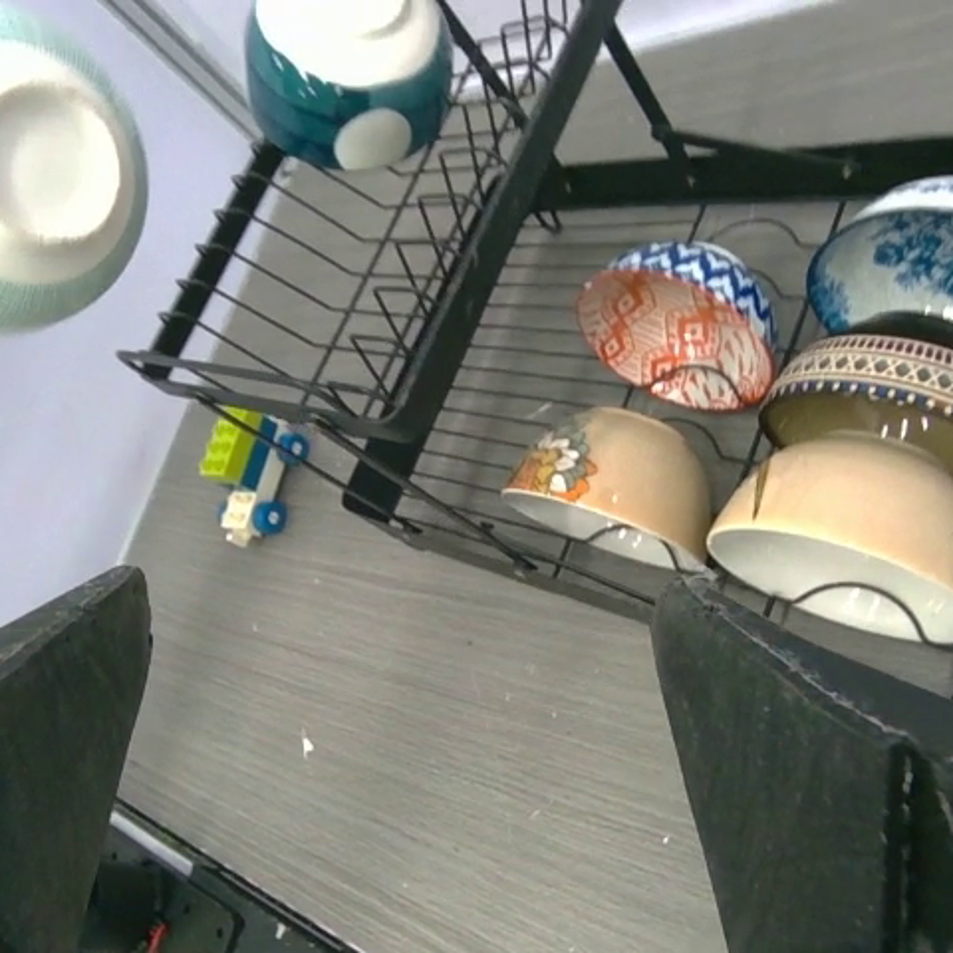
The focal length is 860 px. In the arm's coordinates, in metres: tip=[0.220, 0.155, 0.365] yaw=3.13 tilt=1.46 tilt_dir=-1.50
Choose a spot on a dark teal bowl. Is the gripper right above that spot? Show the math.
Dark teal bowl: pixel (330, 124)
Where the gripper would land: (853, 852)
Error right in the picture ≈ -0.108 m
Error up in the picture ≈ 0.315 m
Picture right, in the arm's axes = (cos(yaw), sin(yaw)) = (cos(3.13), sin(3.13)) = (-1.000, 0.012)
Picture up, in the arm's axes = (-sin(yaw), cos(yaw)) = (-0.012, -1.000)
Move = error right × picture right + error up × picture up = -0.108 × (-1.000, 0.012) + 0.315 × (-0.012, -1.000) = (0.104, -0.316) m
Target = tip + move = (0.220, 0.155) + (0.104, -0.316) = (0.324, -0.161) m
Distance to move = √(0.104² + (-0.316)²) = 0.333 m
Lined up (within 0.02 m)? 0.333 ≥ 0.02, so no
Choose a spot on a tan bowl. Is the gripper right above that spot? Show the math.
Tan bowl: pixel (850, 511)
Where the gripper would land: (853, 852)
Error right in the picture ≈ 0.052 m
Error up in the picture ≈ 0.106 m
Picture right, in the arm's axes = (cos(yaw), sin(yaw)) = (cos(3.13), sin(3.13)) = (-1.000, 0.012)
Picture up, in the arm's axes = (-sin(yaw), cos(yaw)) = (-0.012, -1.000)
Move = error right × picture right + error up × picture up = 0.052 × (-1.000, 0.012) + 0.106 × (-0.012, -1.000) = (-0.053, -0.105) m
Target = tip + move = (0.220, 0.155) + (-0.053, -0.105) = (0.167, 0.050) m
Distance to move = √((-0.053)² + (-0.105)²) = 0.118 m
Lined up (within 0.02 m)? 0.118 ≥ 0.02, so no
